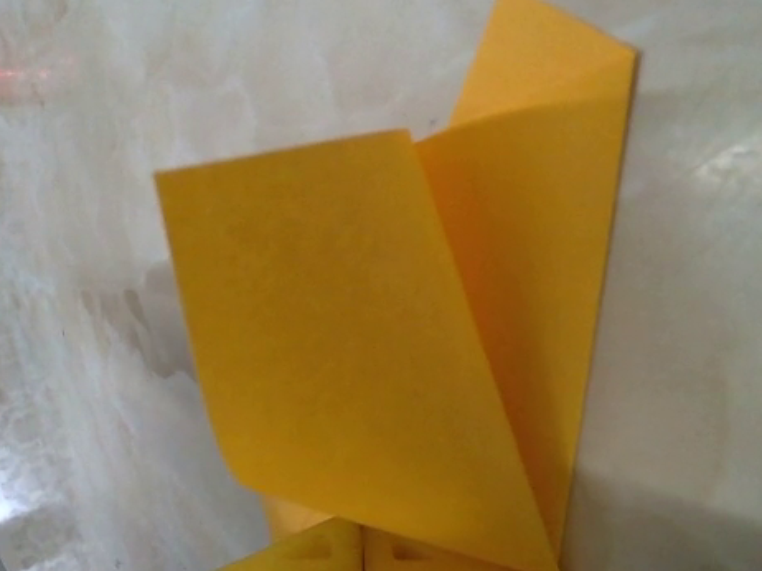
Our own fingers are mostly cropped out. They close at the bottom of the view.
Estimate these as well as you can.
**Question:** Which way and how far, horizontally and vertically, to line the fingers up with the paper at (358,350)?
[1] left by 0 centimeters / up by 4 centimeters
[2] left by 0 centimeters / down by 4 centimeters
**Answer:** 1

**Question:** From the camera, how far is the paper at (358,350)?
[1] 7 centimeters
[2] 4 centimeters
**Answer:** 1

